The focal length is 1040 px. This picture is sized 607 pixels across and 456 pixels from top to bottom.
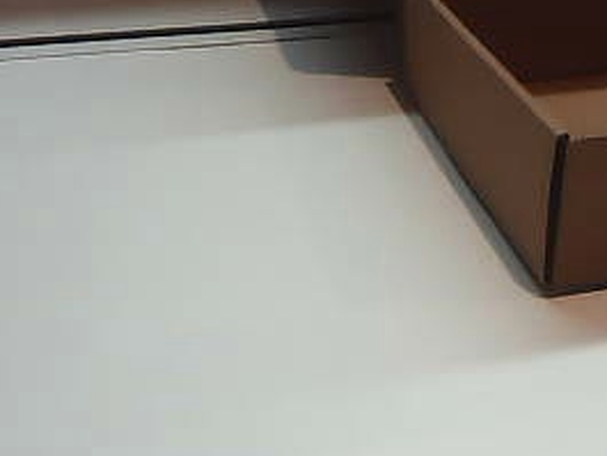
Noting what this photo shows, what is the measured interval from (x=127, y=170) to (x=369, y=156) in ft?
0.345

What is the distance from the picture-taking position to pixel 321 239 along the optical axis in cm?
41.2

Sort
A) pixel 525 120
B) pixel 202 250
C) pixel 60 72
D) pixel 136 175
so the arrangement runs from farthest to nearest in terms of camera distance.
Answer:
pixel 60 72 > pixel 136 175 > pixel 202 250 > pixel 525 120

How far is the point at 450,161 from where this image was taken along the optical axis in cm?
46.4

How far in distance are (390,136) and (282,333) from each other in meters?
0.157

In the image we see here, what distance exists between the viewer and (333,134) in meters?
0.492

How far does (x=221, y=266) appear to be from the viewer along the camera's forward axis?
0.399 metres

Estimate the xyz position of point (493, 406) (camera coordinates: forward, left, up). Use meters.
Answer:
(0.321, -0.060, -0.056)

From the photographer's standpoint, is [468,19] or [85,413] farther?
[468,19]

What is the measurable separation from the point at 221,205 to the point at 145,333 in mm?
89

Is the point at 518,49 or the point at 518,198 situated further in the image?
the point at 518,49

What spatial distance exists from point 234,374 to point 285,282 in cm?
5.5

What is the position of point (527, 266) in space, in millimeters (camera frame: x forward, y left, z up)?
(389, -85, -14)

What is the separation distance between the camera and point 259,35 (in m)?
0.598

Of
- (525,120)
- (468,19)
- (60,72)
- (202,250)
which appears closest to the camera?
(525,120)

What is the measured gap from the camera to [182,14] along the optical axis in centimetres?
62.8

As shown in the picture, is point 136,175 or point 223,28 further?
point 223,28

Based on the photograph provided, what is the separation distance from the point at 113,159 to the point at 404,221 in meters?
0.137

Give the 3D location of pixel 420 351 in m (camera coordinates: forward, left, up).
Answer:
(0.348, -0.039, -0.042)

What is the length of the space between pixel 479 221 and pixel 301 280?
0.082 meters

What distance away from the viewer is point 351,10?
631 mm

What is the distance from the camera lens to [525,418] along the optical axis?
1.036 ft

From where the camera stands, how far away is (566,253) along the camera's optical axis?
36.2 centimetres
